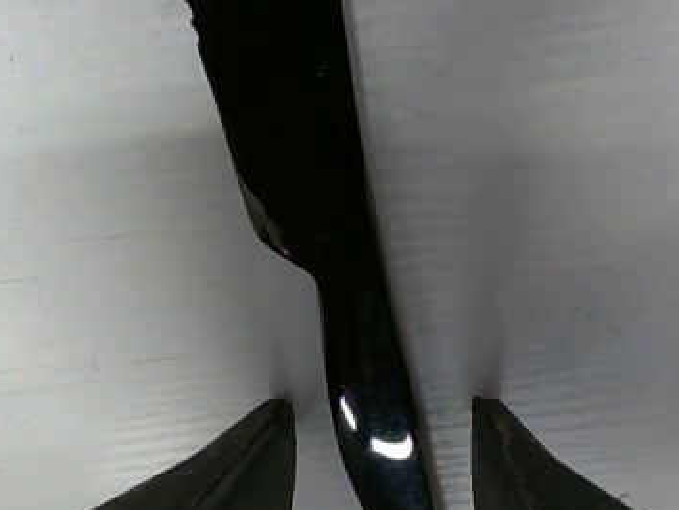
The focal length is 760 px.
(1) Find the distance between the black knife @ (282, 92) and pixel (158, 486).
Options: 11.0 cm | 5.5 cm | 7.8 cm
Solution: 5.5 cm
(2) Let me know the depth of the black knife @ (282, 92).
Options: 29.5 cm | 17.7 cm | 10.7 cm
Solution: 10.7 cm
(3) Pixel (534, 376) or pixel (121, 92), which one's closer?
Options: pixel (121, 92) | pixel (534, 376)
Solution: pixel (121, 92)
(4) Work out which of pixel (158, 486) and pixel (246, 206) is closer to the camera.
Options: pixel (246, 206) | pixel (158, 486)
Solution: pixel (158, 486)
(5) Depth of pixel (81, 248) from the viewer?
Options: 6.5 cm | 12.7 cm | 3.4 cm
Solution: 12.7 cm
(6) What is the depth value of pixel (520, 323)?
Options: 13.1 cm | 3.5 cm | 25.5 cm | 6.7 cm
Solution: 13.1 cm
